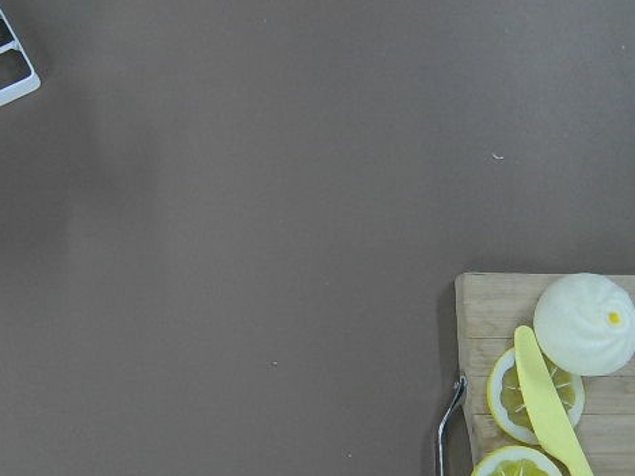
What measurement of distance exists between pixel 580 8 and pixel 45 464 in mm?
462

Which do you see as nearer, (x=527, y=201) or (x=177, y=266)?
(x=177, y=266)

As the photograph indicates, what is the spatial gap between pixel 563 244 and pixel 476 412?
129 millimetres

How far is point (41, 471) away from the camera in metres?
0.340

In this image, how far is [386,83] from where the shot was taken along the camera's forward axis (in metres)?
0.429

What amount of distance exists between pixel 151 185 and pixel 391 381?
0.624ft

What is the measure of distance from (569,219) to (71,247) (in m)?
0.317

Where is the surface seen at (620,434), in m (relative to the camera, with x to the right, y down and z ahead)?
(0.179, 0.116, 0.375)

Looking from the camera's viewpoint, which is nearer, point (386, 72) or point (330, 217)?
point (330, 217)

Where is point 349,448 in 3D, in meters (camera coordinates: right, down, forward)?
(0.019, 0.123, 0.366)

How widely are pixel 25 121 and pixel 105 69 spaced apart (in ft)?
0.197

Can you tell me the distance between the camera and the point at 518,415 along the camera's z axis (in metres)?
0.364

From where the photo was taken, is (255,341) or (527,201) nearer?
(255,341)

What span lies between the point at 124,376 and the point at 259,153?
160 millimetres

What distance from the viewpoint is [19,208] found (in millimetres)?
375

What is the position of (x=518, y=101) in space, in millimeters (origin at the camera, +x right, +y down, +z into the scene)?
(136, -93, 439)

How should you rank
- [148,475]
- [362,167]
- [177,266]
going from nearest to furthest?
[148,475] < [177,266] < [362,167]

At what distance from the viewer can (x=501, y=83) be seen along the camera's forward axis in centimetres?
44.1

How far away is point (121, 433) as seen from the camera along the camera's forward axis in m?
0.351

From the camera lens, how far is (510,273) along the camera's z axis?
391 mm

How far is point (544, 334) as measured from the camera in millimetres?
364

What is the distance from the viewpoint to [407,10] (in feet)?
1.463

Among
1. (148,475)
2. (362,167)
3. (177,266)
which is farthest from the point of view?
(362,167)
